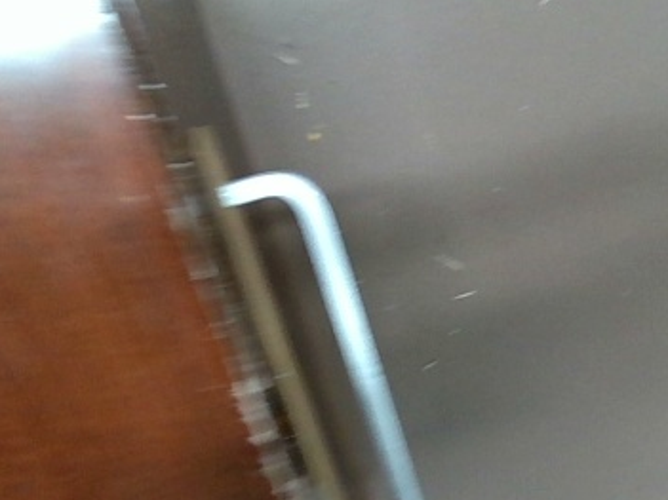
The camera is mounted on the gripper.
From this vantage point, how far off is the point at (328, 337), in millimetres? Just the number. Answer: 435
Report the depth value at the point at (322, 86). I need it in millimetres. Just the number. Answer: 404
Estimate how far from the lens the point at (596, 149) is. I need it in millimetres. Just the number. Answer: 417
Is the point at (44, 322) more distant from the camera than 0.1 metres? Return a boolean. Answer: True
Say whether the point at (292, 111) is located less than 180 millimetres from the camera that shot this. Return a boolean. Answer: False
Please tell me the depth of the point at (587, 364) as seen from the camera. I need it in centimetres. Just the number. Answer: 44.6
